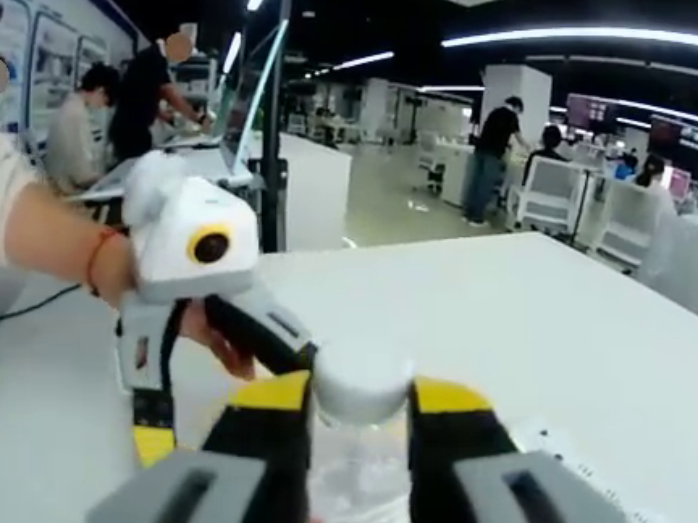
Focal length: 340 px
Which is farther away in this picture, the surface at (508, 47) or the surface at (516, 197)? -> surface at (508, 47)
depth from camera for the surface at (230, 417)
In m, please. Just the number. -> 0.08
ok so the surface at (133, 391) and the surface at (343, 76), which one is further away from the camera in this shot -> surface at (343, 76)
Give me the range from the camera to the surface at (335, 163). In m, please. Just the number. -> 1.89
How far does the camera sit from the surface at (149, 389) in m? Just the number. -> 0.16
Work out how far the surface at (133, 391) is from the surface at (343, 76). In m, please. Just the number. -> 5.92
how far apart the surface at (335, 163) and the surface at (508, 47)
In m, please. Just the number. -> 4.68
